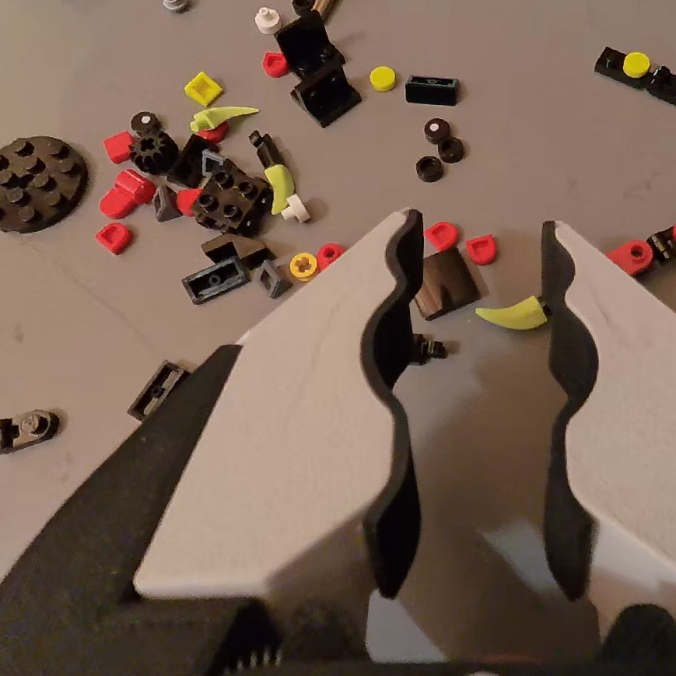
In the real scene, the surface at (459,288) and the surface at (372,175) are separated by 48mm, point to point.
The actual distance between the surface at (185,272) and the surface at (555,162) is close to 113mm.
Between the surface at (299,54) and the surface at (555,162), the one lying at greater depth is the surface at (299,54).
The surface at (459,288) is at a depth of 167mm.
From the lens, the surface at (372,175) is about 190mm away.
